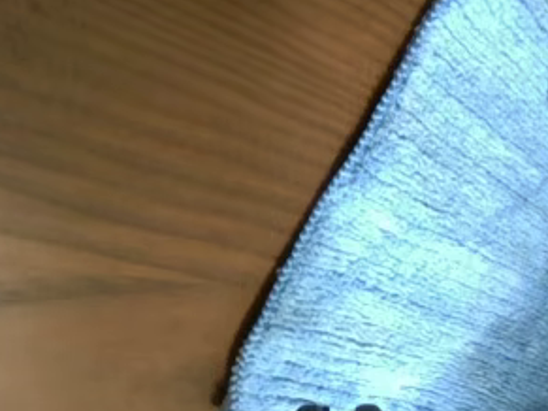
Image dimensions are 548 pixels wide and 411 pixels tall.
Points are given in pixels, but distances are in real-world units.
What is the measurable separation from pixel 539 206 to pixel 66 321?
0.620ft

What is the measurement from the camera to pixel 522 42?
8.07 inches

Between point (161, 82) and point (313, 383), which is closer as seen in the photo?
point (161, 82)

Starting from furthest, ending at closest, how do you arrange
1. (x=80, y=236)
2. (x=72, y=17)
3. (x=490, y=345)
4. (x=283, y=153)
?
(x=490, y=345) > (x=283, y=153) > (x=80, y=236) > (x=72, y=17)

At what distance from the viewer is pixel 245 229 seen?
0.609 ft

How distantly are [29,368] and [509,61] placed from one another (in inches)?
6.98

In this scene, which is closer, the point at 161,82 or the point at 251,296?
the point at 161,82

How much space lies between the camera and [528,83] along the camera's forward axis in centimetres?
21.5

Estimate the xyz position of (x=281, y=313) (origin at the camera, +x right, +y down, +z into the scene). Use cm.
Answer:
(0.3, 3.6, 20.1)

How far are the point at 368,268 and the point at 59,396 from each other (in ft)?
0.345

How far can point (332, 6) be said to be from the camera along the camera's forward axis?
16.9 centimetres

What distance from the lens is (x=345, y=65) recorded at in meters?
0.179

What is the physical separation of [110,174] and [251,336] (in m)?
0.073

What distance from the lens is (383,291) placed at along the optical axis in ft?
0.729

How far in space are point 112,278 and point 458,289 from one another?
0.141 meters

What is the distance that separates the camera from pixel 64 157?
0.491 feet

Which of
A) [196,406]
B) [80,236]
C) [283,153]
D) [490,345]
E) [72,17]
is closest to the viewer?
[72,17]

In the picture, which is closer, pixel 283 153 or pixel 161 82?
pixel 161 82

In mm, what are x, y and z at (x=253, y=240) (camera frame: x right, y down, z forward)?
(-6, 11, 188)

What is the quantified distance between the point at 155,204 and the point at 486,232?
0.136 metres

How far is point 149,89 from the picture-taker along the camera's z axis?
0.153 metres

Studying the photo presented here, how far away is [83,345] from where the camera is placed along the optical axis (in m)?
0.174

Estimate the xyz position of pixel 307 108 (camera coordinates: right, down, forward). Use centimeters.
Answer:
(1.0, -2.8, 17.8)
